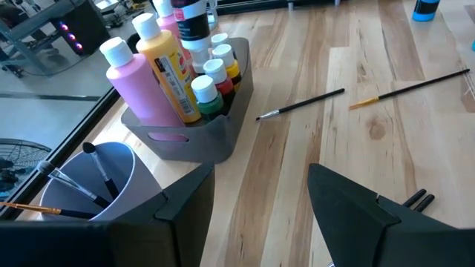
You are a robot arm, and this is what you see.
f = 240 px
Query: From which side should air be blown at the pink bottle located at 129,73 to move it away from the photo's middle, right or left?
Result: right
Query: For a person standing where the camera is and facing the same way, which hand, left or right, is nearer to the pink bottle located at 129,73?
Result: left
